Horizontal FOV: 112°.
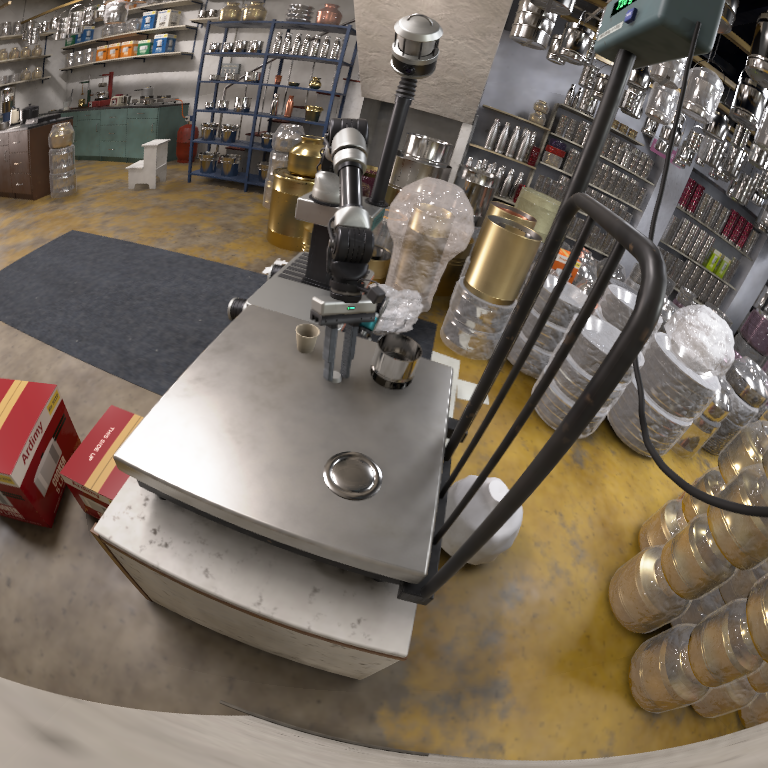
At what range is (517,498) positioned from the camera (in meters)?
0.377

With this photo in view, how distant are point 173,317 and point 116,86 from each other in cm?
574.2

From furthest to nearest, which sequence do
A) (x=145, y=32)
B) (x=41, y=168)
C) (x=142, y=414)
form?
(x=145, y=32) > (x=41, y=168) > (x=142, y=414)

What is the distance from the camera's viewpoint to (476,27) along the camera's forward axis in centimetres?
190.0

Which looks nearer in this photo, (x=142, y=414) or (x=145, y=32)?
(x=142, y=414)

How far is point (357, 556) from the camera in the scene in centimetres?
56.0

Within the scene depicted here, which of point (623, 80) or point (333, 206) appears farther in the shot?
point (333, 206)

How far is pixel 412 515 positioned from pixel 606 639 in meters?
1.096

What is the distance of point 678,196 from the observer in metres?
2.875

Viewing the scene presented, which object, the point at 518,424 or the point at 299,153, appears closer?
the point at 518,424

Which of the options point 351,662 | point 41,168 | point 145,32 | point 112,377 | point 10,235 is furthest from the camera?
point 145,32

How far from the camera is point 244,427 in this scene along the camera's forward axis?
2.263ft

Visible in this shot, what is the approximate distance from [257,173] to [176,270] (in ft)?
7.870

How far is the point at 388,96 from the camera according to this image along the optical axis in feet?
9.816

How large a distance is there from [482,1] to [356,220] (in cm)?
249.1

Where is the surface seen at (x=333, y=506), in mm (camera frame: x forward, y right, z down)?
(615, -82, 200)

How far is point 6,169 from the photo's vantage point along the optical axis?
2457mm

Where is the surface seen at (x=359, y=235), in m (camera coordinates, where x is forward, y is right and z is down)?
(0.695, -0.046, -0.277)

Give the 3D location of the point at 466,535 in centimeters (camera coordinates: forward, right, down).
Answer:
(111.4, 25.0, 46.0)

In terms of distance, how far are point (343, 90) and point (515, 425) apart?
4070 millimetres

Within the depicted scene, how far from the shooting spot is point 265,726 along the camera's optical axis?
10.56 inches

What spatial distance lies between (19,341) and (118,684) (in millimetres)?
1696

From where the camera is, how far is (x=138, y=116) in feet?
11.938
